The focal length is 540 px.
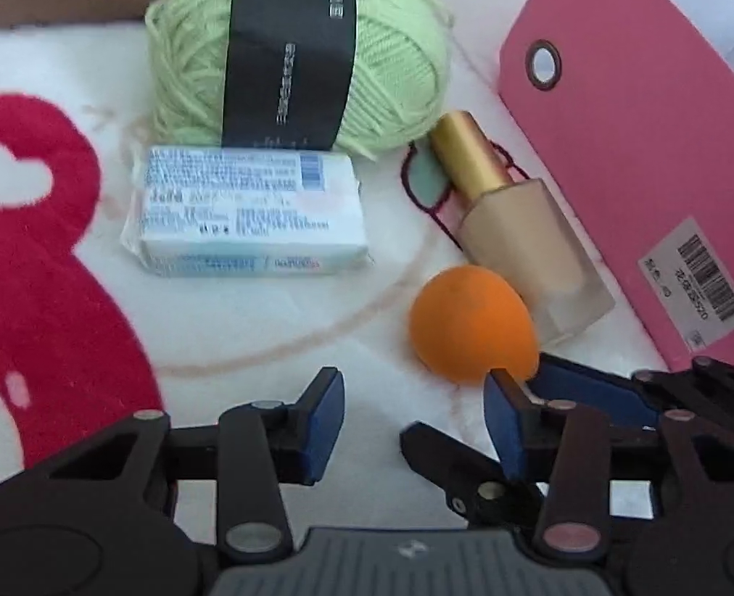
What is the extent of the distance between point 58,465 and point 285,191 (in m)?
0.13

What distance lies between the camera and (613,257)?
235 mm

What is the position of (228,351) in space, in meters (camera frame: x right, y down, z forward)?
(-0.046, 0.018, 0.177)

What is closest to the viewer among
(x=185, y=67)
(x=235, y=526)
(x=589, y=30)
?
(x=235, y=526)

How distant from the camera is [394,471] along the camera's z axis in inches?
6.82

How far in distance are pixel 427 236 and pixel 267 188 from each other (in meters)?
0.07

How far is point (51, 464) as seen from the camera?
7.5cm

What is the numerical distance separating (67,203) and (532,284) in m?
0.18

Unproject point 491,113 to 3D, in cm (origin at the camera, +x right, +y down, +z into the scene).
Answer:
(6.3, -9.4, 26.1)

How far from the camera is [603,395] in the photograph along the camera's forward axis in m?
0.18

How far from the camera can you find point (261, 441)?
0.297ft

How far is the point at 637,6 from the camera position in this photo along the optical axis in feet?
0.57

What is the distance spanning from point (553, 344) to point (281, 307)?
105 mm

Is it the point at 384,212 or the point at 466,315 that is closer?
the point at 466,315

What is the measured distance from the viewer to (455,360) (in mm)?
178

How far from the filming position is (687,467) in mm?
72

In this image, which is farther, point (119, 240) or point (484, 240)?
point (484, 240)

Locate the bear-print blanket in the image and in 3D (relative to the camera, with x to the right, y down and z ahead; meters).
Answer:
(6, 272), at (-0.128, -0.006, 0.161)
